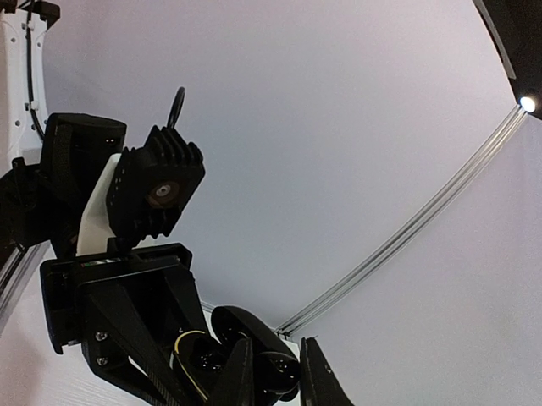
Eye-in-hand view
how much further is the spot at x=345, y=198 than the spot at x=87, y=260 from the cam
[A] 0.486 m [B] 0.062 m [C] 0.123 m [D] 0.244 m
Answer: [A]
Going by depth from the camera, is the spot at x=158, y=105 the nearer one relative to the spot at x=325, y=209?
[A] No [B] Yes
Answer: [B]
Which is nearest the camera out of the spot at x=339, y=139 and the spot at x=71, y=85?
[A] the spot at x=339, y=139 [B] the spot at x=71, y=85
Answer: [B]
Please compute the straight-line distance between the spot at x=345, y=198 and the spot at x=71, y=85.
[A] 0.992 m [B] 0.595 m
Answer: [B]
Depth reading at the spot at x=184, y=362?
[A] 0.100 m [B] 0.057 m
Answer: [A]
